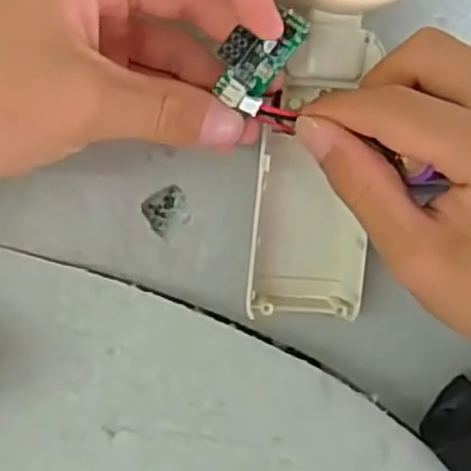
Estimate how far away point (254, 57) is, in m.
0.235
